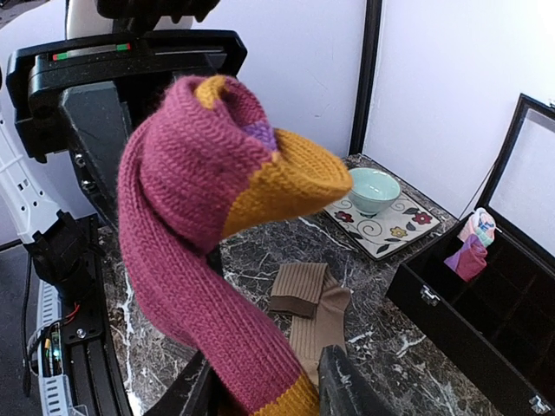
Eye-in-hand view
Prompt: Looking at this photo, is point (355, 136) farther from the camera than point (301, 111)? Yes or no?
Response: yes

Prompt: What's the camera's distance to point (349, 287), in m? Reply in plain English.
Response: The camera is 0.447 meters from point (349, 287).

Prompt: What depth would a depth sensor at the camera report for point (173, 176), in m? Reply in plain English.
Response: Looks like 0.063 meters.

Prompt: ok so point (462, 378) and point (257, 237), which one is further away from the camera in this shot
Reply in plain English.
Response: point (257, 237)

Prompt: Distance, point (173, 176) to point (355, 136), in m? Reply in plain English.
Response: I get 0.832 meters.

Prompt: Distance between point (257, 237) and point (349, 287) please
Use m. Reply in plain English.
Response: Looks like 0.186 meters.

